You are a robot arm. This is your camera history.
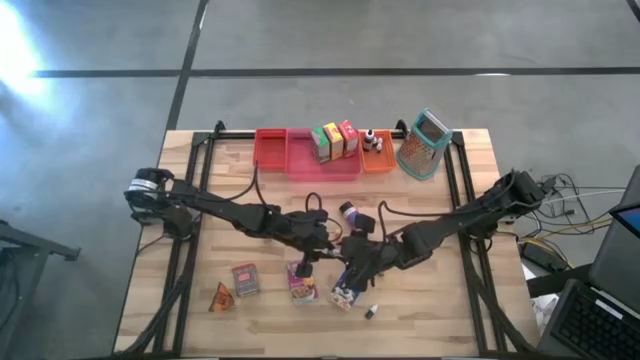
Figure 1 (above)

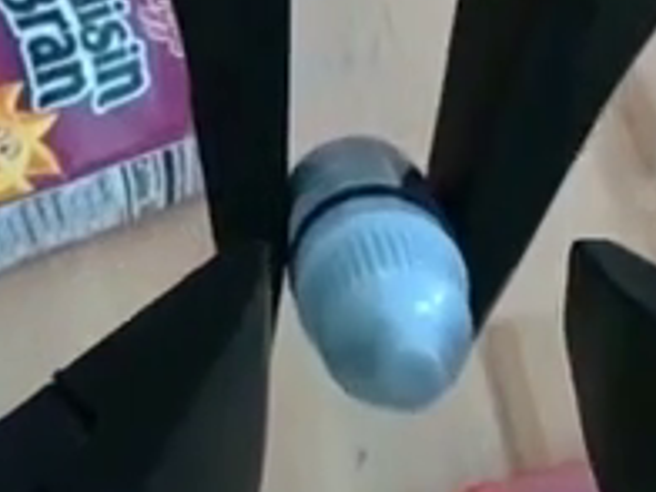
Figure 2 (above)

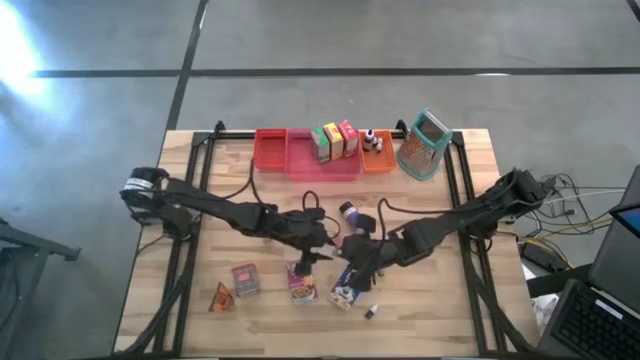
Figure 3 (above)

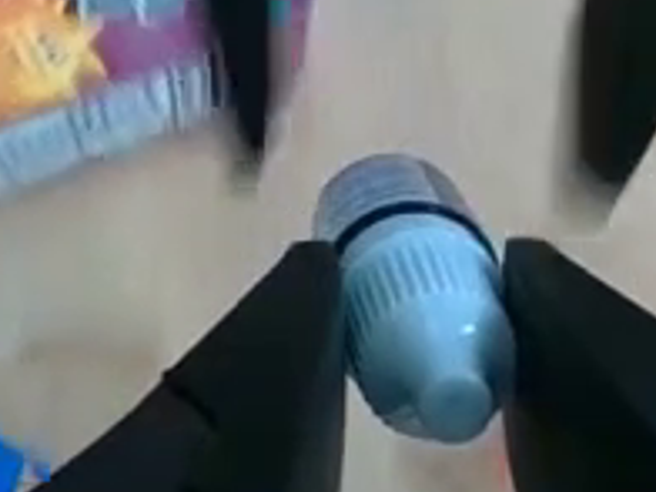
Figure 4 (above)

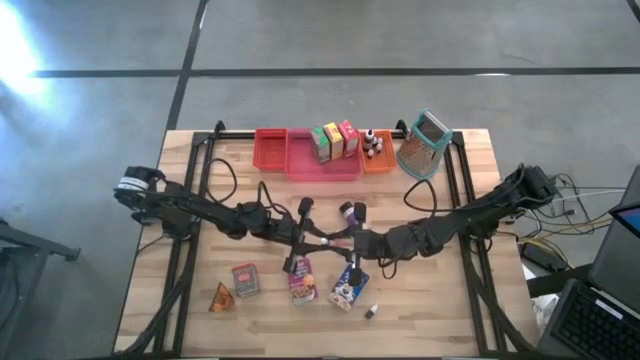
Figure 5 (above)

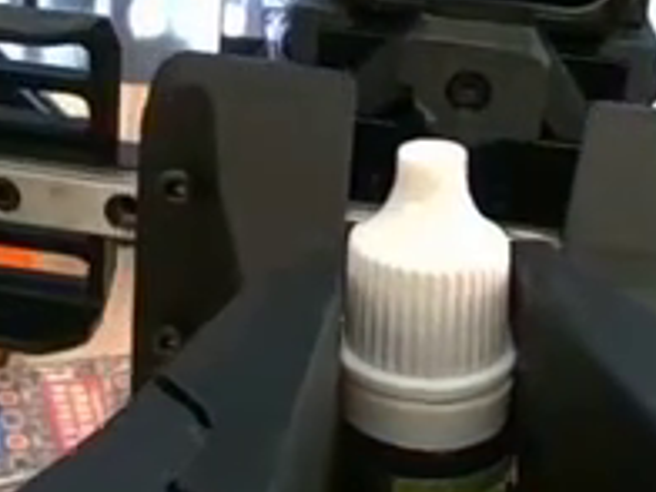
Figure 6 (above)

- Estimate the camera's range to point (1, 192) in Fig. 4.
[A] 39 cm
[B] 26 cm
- B
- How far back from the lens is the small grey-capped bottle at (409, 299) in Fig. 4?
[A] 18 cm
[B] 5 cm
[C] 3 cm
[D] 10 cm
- D
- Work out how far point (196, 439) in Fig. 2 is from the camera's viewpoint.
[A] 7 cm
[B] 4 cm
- A
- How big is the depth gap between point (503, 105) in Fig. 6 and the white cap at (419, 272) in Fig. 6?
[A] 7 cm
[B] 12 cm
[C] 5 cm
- A
